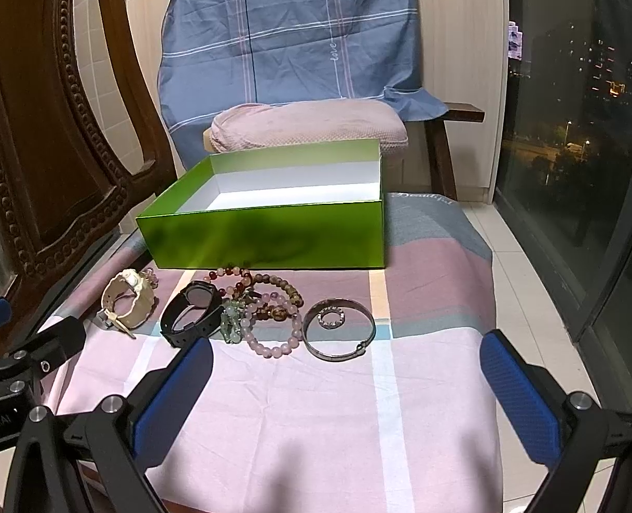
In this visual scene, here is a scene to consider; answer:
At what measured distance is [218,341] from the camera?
0.260m

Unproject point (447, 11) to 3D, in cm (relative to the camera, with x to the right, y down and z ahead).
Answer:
(43.9, -86.2, 80.4)

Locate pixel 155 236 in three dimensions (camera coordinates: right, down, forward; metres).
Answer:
(-0.185, -0.021, 0.333)

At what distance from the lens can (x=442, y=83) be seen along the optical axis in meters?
0.971

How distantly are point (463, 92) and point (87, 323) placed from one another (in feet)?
4.107

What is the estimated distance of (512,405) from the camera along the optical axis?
77 millimetres

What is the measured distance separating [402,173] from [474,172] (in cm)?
30.5

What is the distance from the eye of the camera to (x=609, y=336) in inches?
19.13

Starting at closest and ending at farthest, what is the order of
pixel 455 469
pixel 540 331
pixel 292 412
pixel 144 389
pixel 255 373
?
pixel 144 389, pixel 455 469, pixel 292 412, pixel 255 373, pixel 540 331

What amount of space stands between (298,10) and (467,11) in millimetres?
606

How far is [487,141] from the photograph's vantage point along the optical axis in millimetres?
1073

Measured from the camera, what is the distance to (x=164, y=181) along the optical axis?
438mm

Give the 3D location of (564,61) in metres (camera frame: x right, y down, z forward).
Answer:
(0.717, -0.575, 0.589)

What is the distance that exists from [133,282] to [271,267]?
0.482 feet

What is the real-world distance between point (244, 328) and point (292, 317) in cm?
4.3

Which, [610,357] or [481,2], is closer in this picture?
[610,357]

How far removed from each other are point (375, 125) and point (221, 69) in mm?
772

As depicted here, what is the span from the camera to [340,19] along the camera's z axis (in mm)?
866

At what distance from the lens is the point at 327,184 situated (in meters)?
0.473

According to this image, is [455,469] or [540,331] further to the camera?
[540,331]

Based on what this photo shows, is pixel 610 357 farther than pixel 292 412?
Yes

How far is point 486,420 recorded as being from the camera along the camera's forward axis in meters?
0.165

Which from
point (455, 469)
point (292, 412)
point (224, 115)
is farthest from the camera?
point (224, 115)
